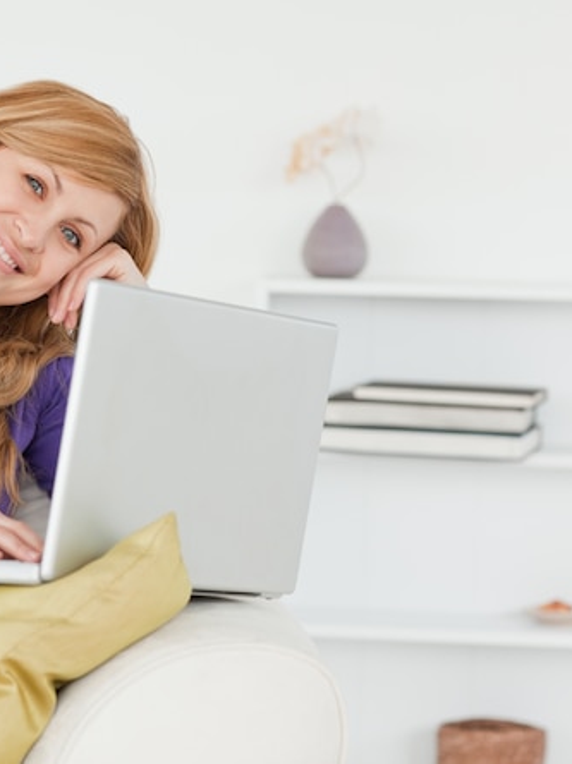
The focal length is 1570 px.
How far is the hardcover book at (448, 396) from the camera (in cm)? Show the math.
Edge pixels: (349, 391), (544, 399)
True size ≈ 38.2 cm
Size in pixels = √((544 − 349)² + (399 − 391)²) = 195 px
Depth = focal length × true size ÷ size in pixels = 1570 × 38.2 ÷ 195 = 307.6 cm
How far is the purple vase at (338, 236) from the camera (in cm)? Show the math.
Edge pixels: (335, 202), (335, 278)
True size ≈ 15.3 cm
Size in pixels = 278 − 202 = 76 px
Depth = focal length × true size ÷ size in pixels = 1570 × 15.3 ÷ 76 = 316.1 cm
